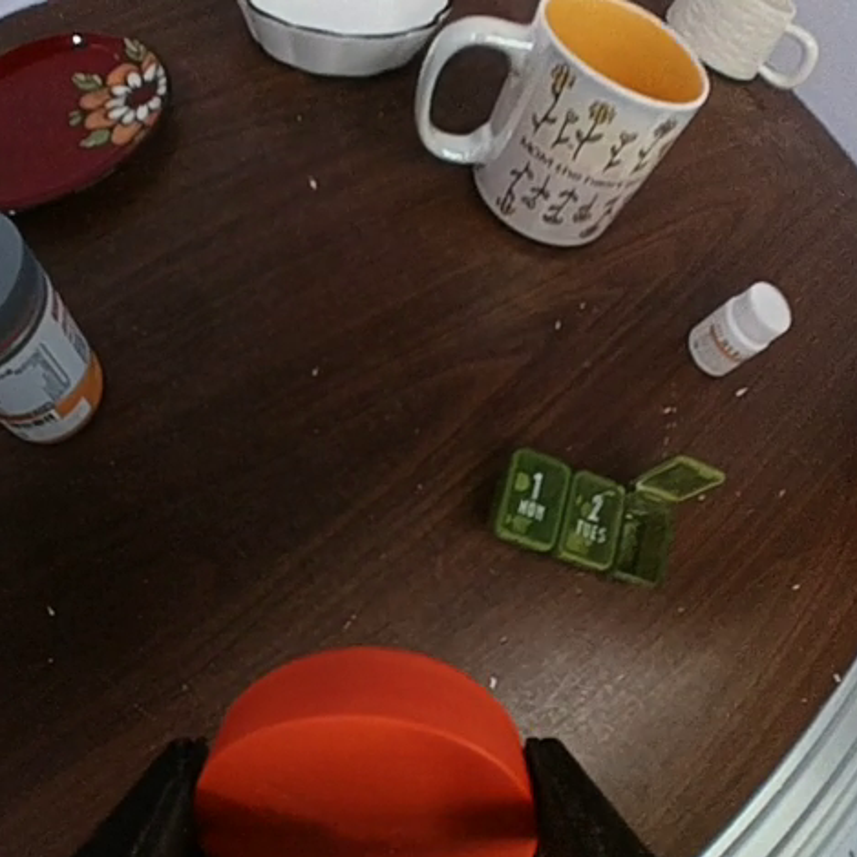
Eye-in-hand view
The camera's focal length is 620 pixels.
<question>A graduated filter darkens the photo progressively toward its bottom edge. Which of the patterned mug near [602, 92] or the orange cap near [362, 762] gets darkened more?
Options: the orange cap | the patterned mug</question>
<answer>the orange cap</answer>
<question>If the picture were reflected across its vertical centre line, is the orange cap near [362, 762] then to the right or left of the patterned mug?
Options: left | right</question>
<answer>right</answer>
<question>Suppose the orange cap near [362, 762] is rotated so it points at the patterned mug. Does it then point right or left in the camera's view?
Options: left | right</question>
<answer>right</answer>
